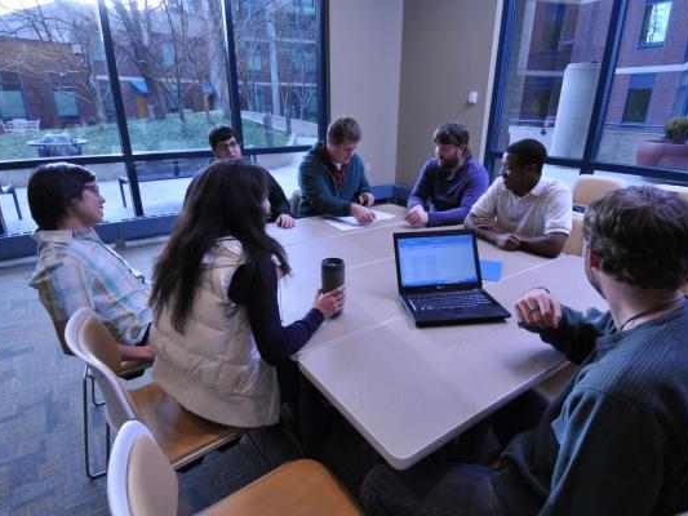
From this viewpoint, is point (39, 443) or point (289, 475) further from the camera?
point (39, 443)

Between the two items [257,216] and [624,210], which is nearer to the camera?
[624,210]

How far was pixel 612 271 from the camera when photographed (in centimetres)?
80

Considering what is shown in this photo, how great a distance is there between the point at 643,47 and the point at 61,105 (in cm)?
509

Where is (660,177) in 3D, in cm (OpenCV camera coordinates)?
(260, -66, 329)

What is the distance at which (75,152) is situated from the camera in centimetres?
393

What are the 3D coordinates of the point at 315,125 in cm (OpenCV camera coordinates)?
(-33, -158, 495)

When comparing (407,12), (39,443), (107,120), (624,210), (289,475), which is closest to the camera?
(624,210)

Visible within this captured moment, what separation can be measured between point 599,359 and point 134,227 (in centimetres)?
429

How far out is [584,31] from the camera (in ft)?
12.1

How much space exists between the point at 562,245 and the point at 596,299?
1.47 feet

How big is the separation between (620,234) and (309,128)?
14.9ft

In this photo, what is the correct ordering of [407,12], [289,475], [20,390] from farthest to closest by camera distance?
[407,12] > [20,390] > [289,475]

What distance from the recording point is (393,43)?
4.93 m

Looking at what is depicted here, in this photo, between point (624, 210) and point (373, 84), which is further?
point (373, 84)

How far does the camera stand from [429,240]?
145 cm

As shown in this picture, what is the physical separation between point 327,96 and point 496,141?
1975mm

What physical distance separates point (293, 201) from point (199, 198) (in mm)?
1760

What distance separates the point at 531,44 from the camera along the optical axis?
13.6ft

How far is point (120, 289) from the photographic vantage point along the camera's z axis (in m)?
1.55

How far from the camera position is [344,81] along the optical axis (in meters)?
4.75

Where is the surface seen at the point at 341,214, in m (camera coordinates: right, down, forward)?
(-0.01, -0.26, 2.47)

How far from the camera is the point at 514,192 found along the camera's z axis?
2.09 metres
